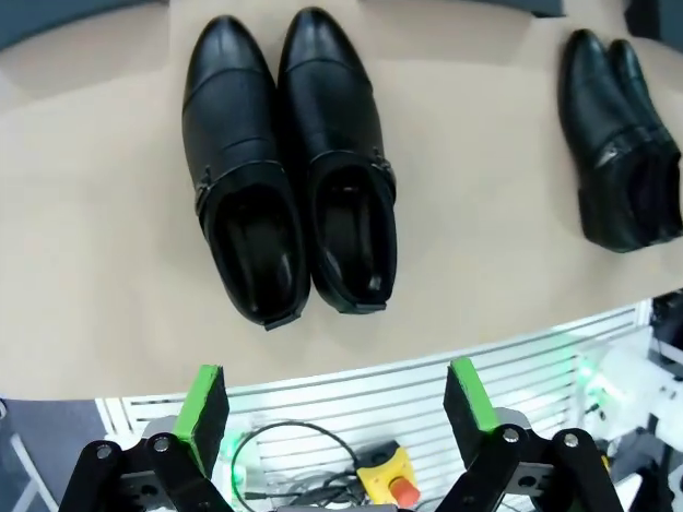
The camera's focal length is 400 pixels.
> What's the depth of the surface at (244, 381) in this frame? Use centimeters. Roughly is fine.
About 38 cm from the camera.
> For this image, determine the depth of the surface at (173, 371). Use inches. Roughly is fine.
14 in, roughly.
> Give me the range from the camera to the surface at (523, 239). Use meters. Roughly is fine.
Around 0.42 m.
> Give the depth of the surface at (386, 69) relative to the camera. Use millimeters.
Maybe 360 mm.
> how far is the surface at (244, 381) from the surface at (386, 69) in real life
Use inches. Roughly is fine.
It comes to 13 in.
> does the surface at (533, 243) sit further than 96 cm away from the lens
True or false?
False.
